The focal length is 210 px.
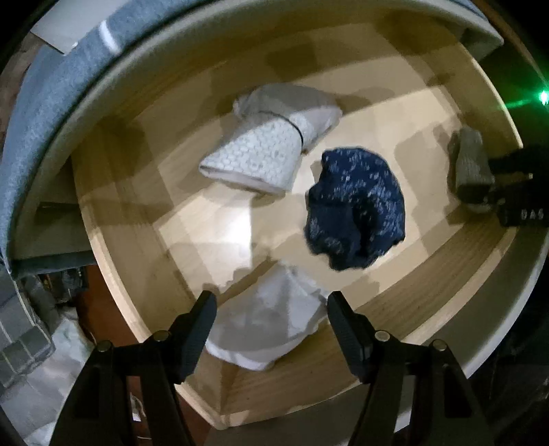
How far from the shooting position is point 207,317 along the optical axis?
3.88 inches

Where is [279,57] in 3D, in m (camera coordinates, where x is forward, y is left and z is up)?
(0.180, -0.009, 0.208)

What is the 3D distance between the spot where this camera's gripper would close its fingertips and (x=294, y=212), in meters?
0.081

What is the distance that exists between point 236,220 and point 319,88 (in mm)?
165

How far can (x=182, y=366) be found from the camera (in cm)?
6.3

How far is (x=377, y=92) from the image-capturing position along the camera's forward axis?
0.176 m

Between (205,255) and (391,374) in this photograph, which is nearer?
(391,374)

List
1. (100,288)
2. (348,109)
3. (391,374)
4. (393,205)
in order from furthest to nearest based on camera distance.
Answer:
(100,288), (348,109), (393,205), (391,374)

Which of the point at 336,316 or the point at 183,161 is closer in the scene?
the point at 336,316

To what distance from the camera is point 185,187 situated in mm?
190

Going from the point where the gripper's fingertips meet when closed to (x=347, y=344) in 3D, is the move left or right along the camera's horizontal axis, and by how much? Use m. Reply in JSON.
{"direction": "right", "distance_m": 0.034}

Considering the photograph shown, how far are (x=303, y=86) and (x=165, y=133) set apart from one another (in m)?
0.152

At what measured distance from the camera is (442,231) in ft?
0.582

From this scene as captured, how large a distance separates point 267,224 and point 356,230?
77 millimetres

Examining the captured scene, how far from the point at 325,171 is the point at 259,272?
0.105 metres

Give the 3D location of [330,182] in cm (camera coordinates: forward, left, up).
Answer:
(16.3, -4.8, 4.4)

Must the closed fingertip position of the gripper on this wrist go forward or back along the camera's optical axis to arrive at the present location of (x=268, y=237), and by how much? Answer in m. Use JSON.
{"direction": "forward", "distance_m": 0.057}

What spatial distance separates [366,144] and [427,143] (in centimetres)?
8.5

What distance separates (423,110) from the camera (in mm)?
173

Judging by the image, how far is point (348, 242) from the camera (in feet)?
0.540

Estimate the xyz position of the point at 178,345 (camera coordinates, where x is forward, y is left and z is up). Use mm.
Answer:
(69, 36, -43)

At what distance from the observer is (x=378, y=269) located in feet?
0.604

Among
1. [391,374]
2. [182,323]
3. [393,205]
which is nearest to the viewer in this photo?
[391,374]

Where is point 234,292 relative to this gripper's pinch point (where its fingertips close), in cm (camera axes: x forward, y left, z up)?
(6.0, 3.4, -1.7)

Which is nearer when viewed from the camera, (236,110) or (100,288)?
(236,110)

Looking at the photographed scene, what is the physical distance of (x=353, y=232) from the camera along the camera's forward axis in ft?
0.539

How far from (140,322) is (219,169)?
0.113 m
